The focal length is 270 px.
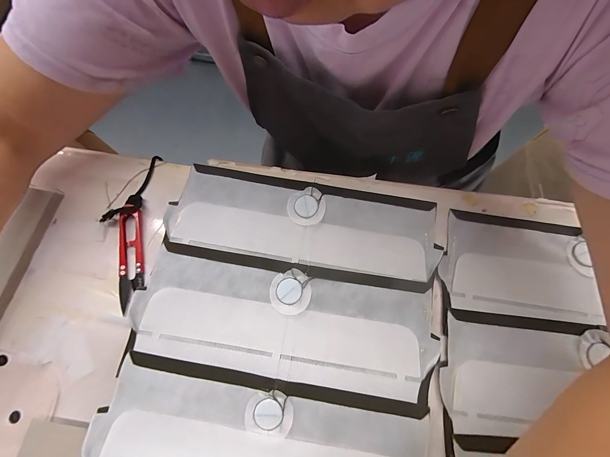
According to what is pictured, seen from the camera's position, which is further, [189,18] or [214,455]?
[189,18]

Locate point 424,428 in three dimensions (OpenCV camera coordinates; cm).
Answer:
(8.8, 14.7, 19.9)

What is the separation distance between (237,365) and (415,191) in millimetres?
217

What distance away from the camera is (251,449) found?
0.196 metres

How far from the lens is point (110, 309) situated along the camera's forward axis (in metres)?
0.248

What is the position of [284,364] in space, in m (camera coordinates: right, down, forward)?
(-0.016, 0.107, 0.213)

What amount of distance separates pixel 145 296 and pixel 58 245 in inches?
4.94

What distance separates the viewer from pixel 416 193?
257mm

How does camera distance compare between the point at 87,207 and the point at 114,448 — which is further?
the point at 87,207

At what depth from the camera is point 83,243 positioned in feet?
0.867

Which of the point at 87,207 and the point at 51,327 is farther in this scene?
the point at 87,207

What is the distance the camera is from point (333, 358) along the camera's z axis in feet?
0.710

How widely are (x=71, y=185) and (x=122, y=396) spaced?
0.218m

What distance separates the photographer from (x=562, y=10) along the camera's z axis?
142 millimetres

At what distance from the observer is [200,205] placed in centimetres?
24.8

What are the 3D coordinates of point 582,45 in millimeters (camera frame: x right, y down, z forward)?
(149, -98, 145)

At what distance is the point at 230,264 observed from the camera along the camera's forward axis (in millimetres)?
233

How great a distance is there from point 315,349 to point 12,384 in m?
0.260

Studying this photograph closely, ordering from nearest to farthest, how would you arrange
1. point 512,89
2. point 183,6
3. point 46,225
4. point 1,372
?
point 512,89 < point 183,6 < point 1,372 < point 46,225

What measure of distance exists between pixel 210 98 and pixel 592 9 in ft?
1.905

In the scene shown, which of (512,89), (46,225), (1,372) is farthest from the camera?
(46,225)

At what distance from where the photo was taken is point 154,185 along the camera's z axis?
28.5cm

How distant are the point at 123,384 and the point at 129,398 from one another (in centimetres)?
1.1
